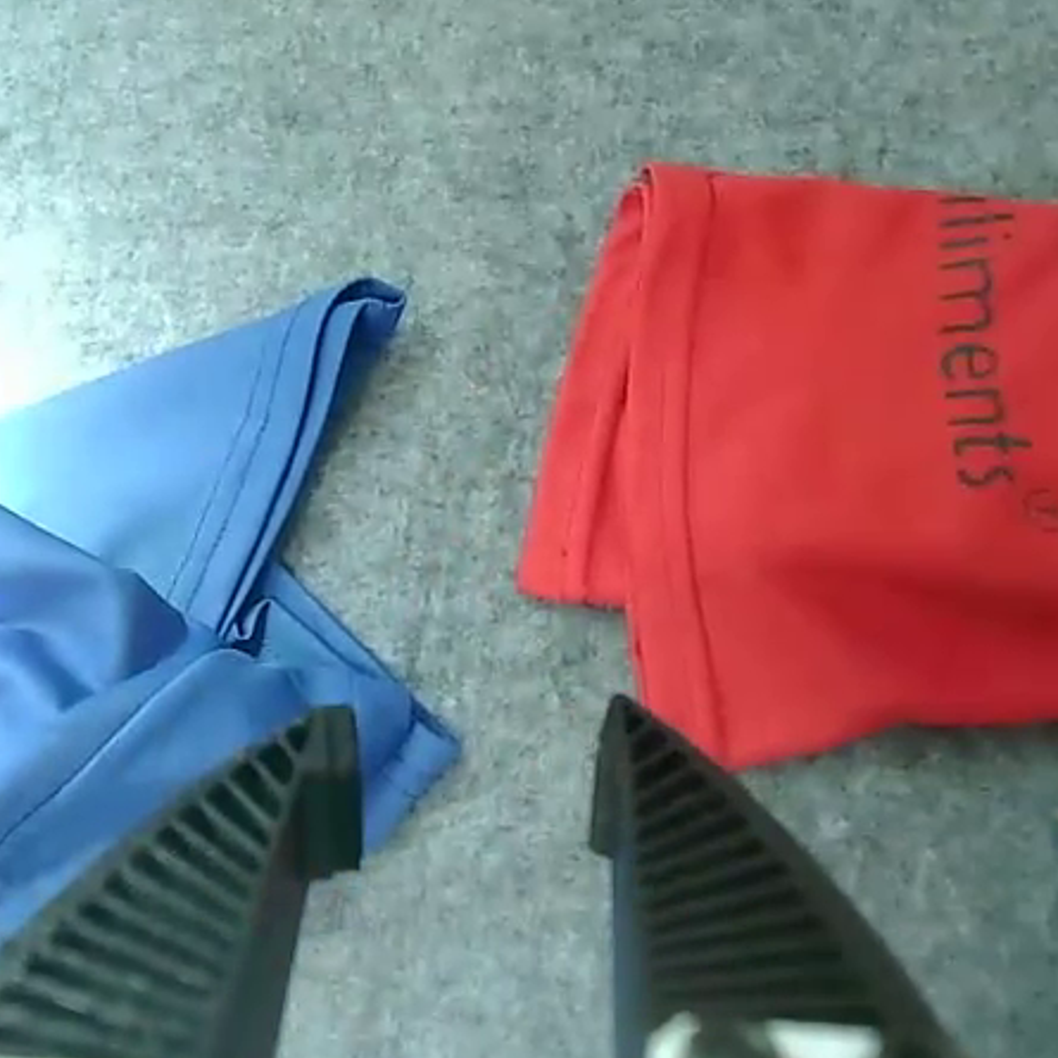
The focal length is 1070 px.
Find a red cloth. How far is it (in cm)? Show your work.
Pixel: (864, 471)
Opposite edges: (851, 186), (851, 738)
Size in the image = 738 - 186 = 552 px
Actual size ≈ 14.5 cm
Depth = focal length × actual size / size in the image = 1070 × 14.5 / 552 = 28.1 cm
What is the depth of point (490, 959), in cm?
27.1
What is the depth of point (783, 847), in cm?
10.1
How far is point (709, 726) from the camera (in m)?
0.262
